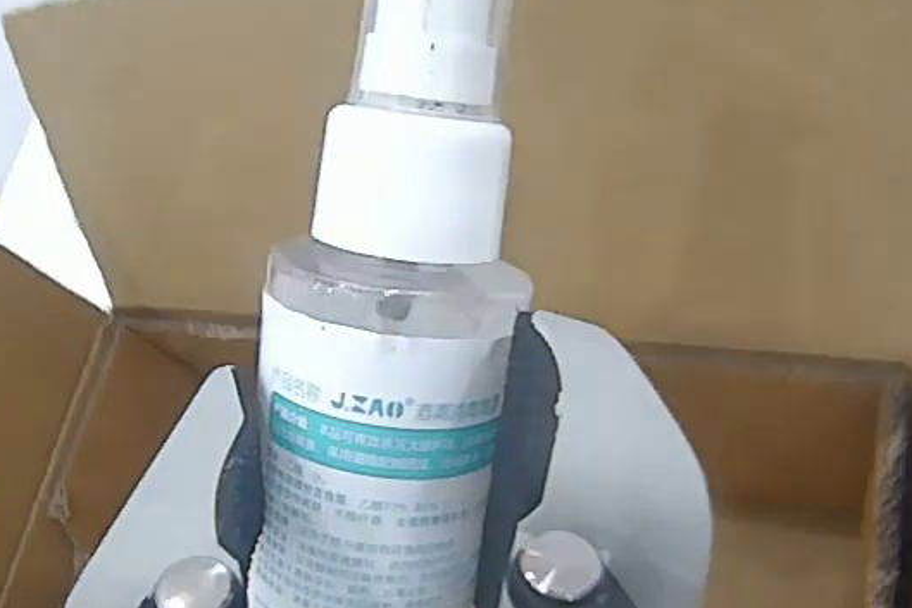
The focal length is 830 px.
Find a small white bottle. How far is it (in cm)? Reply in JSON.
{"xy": [385, 322], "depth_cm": 10.8}
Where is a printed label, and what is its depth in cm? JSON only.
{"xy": [376, 429], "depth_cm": 11.3}
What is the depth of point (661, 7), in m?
0.19
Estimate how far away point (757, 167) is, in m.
0.20
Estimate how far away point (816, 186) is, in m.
0.19
